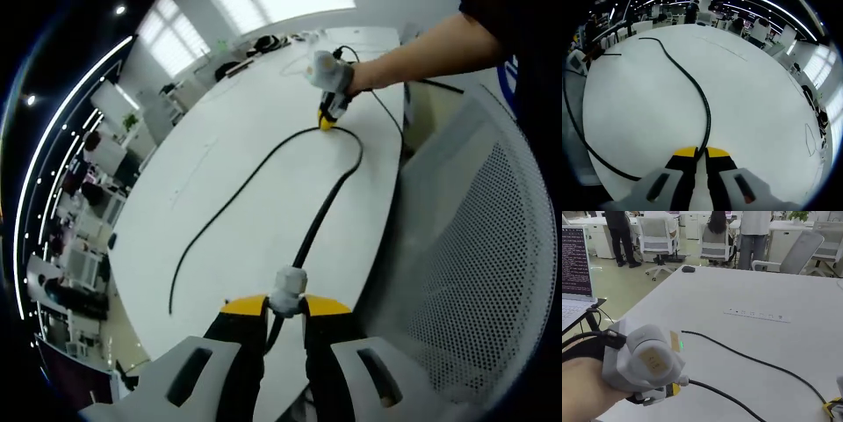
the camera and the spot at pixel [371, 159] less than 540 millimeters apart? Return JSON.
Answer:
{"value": true}
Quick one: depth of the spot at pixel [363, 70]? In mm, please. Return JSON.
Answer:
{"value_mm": 236}
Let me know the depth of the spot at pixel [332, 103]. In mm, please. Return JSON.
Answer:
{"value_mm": 325}
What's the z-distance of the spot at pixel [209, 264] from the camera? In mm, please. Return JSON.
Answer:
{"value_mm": 371}
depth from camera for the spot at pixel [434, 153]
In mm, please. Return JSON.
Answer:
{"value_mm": 189}
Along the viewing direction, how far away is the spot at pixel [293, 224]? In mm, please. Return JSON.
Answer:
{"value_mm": 338}
